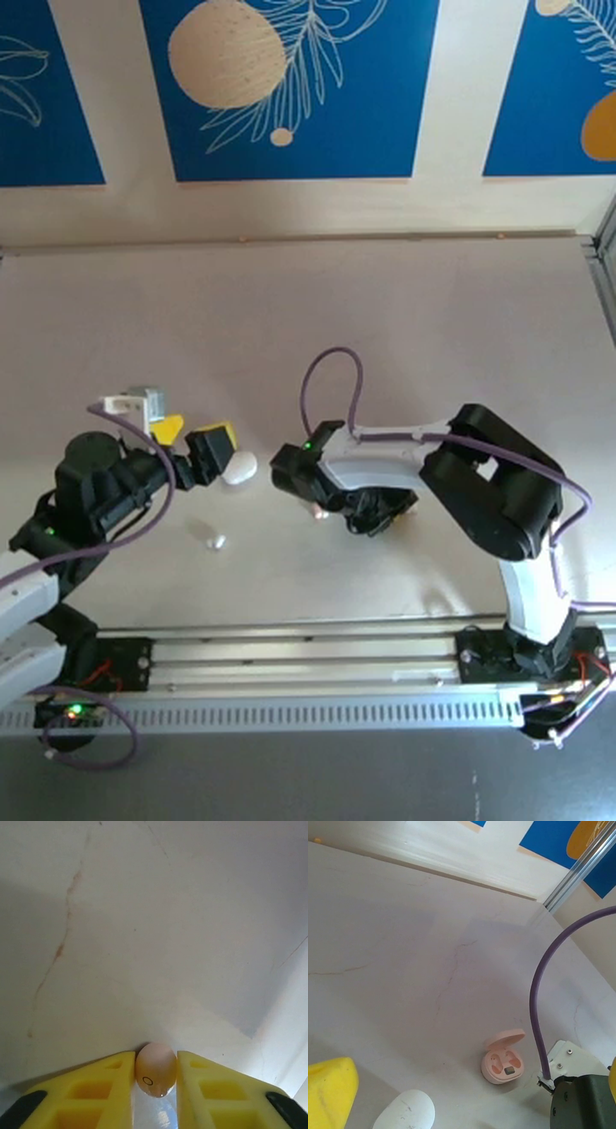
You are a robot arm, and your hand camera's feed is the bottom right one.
<question>How much approach distance remains between the fingertips and the pink case at (502,1058) (inches)?</question>
<answer>6.6 in.</answer>
<question>Is the tool tip left of the pink case at (502,1058)?</question>
<answer>Yes.</answer>
